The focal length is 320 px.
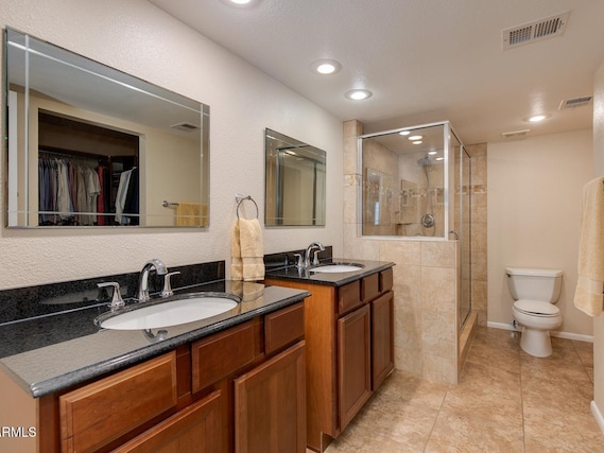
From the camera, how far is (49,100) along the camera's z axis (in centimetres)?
110

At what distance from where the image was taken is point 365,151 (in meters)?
2.97

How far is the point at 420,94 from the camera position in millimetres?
2415

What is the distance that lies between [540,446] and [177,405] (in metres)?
2.02

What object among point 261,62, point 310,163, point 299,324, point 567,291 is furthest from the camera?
point 567,291

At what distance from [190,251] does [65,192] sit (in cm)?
59

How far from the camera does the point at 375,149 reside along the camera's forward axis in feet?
9.95

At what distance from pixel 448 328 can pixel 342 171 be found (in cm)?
157

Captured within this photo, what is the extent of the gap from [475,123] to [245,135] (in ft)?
7.63

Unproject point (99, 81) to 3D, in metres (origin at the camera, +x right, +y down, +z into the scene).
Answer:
(-0.79, -0.57, 1.24)

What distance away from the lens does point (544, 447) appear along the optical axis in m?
1.78

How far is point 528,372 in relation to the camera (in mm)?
2651

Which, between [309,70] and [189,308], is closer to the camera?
[189,308]

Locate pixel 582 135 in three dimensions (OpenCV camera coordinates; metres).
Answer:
(2.85, -0.93, 3.28)

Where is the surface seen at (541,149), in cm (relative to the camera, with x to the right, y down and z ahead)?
(257, -83, 345)

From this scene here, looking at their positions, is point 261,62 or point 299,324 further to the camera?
point 261,62

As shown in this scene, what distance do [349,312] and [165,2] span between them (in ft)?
5.87

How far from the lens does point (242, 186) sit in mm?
1880

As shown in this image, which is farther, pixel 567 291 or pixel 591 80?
pixel 567 291

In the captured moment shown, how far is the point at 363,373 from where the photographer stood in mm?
2014

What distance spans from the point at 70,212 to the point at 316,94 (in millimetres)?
1814

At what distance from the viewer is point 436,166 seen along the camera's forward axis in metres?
2.75

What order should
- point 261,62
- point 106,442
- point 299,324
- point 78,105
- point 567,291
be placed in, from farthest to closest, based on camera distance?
point 567,291 → point 261,62 → point 299,324 → point 78,105 → point 106,442
